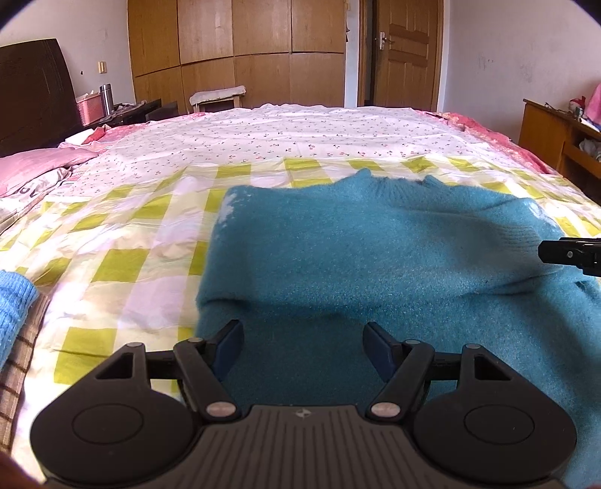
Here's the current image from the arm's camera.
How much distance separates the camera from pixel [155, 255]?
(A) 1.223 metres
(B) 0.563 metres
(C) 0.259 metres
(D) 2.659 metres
(C) 0.259 metres
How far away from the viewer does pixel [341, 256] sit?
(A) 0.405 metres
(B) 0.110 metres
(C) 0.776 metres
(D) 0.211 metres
(D) 0.211 metres
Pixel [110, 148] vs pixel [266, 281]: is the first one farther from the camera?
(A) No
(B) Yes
(B) Yes
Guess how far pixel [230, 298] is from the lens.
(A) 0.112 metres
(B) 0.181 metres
(B) 0.181 metres
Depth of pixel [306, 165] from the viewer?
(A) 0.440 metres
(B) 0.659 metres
(A) 0.440 metres
